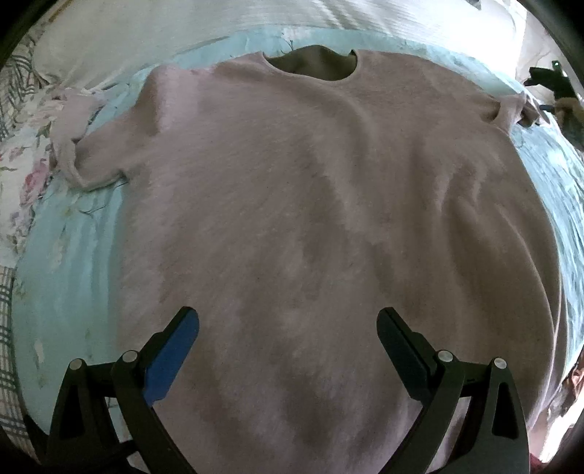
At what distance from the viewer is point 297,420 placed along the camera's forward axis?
0.11m

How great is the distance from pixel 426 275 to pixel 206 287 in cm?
15.8

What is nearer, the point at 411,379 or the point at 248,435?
the point at 411,379

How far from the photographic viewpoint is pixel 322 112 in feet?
0.67

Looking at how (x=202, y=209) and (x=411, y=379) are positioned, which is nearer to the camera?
(x=411, y=379)

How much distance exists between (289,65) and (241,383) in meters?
0.36

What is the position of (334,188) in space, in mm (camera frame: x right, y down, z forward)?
(35, -44, 171)

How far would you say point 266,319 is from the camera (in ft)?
0.45

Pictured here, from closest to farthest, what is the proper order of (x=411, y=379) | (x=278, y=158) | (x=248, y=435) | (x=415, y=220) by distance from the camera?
1. (x=411, y=379)
2. (x=248, y=435)
3. (x=415, y=220)
4. (x=278, y=158)

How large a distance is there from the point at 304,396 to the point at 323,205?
134 millimetres

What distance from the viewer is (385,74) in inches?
8.69

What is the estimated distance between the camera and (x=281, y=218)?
168mm

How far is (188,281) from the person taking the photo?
0.518 feet

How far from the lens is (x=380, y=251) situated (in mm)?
149

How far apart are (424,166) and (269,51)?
0.28 meters

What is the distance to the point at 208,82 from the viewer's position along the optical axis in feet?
0.84

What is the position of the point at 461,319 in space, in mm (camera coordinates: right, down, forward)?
(118, 52, 115)

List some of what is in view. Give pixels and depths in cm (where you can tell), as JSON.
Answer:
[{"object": "pale pink sweater", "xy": [310, 189], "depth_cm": 17.4}, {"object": "light blue floral quilt", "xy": [73, 256]}]
